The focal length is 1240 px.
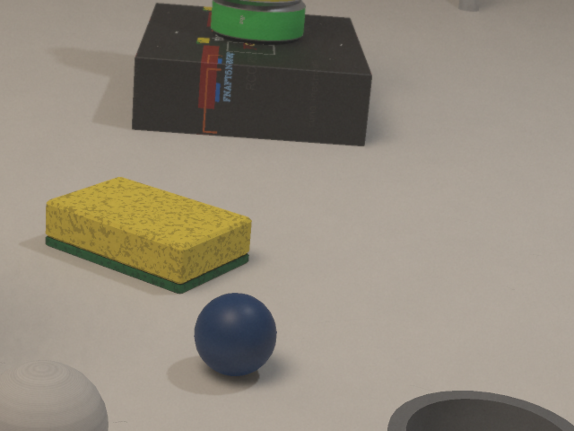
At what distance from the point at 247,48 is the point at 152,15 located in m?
0.145

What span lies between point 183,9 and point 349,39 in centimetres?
17.8

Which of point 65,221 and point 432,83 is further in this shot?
point 432,83

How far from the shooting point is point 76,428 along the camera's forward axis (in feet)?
1.646

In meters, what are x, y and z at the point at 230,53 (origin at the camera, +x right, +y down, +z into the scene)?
(-0.048, -0.139, 1.058)

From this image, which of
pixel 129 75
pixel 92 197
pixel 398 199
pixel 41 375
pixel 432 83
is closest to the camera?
pixel 41 375

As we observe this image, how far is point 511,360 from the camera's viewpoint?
68.7 cm

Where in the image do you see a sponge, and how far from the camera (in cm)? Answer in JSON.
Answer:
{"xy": [148, 233], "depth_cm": 73.7}

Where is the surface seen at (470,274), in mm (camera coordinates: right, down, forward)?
(119, 38, 801)

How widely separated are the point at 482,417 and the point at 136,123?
0.525m

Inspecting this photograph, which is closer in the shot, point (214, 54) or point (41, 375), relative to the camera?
point (41, 375)

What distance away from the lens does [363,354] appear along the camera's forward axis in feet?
2.227

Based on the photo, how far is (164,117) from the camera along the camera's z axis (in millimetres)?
1036

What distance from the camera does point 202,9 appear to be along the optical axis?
1230mm

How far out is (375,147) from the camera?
3.446ft

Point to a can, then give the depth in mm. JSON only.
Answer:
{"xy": [258, 22], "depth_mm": 1090}

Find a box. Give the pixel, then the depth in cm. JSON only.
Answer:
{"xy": [251, 81], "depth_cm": 102.7}

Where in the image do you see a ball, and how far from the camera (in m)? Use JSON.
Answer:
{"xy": [235, 334], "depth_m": 0.618}

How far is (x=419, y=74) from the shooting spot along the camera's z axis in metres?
1.316

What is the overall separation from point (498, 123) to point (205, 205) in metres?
0.449

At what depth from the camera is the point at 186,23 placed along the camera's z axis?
1.159 m
